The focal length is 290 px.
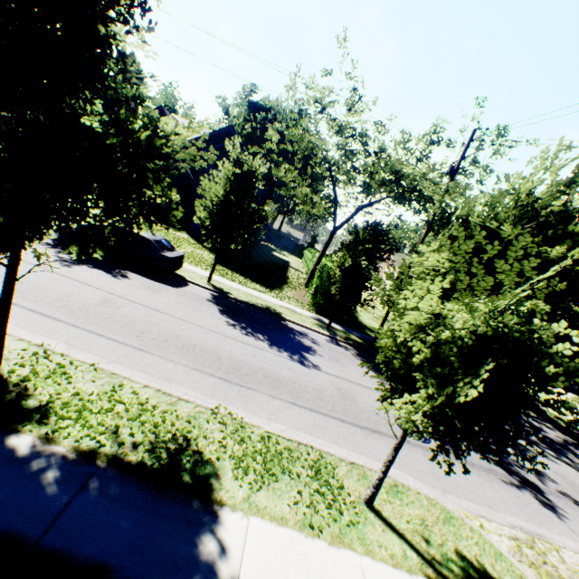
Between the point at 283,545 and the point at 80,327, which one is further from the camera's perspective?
the point at 80,327

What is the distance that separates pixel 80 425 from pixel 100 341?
9.79 ft

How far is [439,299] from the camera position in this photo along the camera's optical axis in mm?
3830

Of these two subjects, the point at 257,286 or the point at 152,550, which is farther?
the point at 257,286

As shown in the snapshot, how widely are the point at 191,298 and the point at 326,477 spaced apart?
921 centimetres

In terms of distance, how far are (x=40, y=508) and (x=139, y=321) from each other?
5849 millimetres

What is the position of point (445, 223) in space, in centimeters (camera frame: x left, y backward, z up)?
(-3063, -5681, 1287)

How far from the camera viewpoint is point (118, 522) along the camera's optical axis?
3.51 meters

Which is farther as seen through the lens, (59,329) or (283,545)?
(59,329)

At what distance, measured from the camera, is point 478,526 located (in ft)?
19.6

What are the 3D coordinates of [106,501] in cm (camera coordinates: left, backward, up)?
(233, -368, -269)

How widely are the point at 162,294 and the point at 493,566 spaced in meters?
11.8

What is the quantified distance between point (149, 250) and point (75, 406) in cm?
972

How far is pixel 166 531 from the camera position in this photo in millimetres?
3621

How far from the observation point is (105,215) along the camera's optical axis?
16.1 feet

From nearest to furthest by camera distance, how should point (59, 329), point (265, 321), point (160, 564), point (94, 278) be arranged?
point (160, 564)
point (59, 329)
point (94, 278)
point (265, 321)

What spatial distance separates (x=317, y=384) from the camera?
9312mm

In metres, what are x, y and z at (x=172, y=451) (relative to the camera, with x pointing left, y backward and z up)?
(1.90, -4.70, -2.63)

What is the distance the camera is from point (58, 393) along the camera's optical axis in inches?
194

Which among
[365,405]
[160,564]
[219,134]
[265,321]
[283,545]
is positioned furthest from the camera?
[219,134]

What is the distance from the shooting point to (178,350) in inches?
316

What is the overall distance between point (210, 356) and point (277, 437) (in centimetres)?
329

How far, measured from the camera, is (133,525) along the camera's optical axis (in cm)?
355
